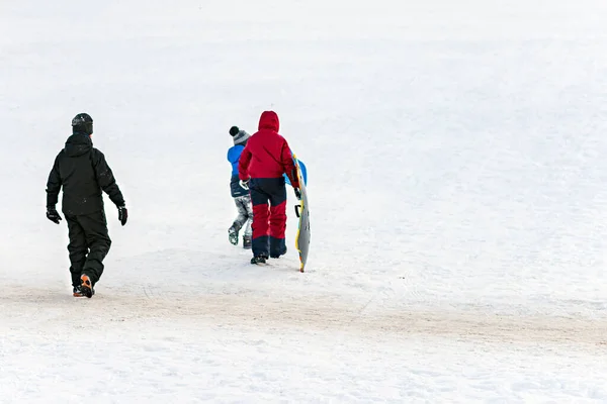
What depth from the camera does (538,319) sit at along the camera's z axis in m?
15.8

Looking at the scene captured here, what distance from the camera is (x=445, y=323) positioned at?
15258mm

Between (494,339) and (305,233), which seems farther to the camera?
(305,233)

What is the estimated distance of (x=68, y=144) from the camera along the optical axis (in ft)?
55.4

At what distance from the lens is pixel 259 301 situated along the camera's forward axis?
55.7 ft

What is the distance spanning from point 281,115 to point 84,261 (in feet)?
70.1

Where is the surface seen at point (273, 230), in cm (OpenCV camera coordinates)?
(-37, 36, 2037)

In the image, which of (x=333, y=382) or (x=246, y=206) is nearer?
(x=333, y=382)

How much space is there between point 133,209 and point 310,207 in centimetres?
310

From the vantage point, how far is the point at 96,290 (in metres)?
18.1

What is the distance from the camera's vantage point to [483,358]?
12.4 meters

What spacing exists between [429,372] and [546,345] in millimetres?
2385

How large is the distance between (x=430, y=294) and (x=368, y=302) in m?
1.22

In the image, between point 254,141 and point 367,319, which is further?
point 254,141

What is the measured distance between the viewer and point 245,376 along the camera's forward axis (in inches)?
438

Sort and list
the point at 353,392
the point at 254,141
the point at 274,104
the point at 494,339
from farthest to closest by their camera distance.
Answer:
the point at 274,104, the point at 254,141, the point at 494,339, the point at 353,392

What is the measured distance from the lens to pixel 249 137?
21437 mm

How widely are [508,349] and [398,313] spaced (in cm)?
320

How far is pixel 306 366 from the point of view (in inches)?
460

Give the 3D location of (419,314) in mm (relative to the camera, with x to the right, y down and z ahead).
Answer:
(1138, 1109, 16109)

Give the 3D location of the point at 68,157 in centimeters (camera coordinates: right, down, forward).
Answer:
(-242, -46, 1686)

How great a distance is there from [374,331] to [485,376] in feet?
10.7

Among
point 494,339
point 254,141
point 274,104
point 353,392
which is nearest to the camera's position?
point 353,392
